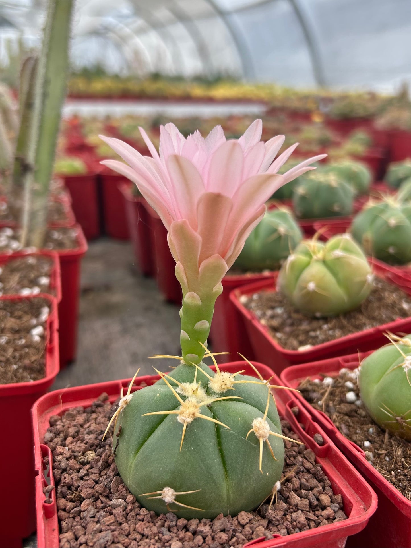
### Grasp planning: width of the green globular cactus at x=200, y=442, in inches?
about 2 inches

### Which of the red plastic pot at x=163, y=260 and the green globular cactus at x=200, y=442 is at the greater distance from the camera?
the red plastic pot

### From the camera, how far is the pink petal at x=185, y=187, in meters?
about 0.21 meters

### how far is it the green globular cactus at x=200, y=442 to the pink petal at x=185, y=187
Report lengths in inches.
about 3 inches

